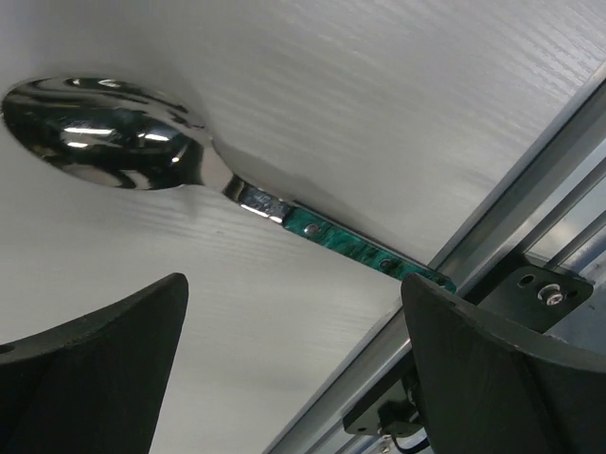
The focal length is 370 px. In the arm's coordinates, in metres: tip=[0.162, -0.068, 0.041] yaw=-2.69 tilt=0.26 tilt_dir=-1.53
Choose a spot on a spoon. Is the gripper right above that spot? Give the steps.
Spoon: pixel (115, 132)
Where the gripper would land: (287, 232)
Offset right in the picture ≈ -0.056 m
Offset up in the picture ≈ 0.058 m
Picture right, in the arm's axes = (cos(yaw), sin(yaw)) = (cos(-2.69), sin(-2.69)) = (-0.900, -0.436)
Picture up, in the arm's axes = (-sin(yaw), cos(yaw)) = (0.436, -0.900)
Move = offset right · picture right + offset up · picture up = -0.056 · (-0.900, -0.436) + 0.058 · (0.436, -0.900) = (0.076, -0.028) m
Target = tip + move = (0.162, -0.068) + (0.076, -0.028) = (0.238, -0.096) m
Length of the move = √(0.076² + (-0.028)²) = 0.081 m
Lined up (within 0.02 m)? 0.081 ≥ 0.02, so no
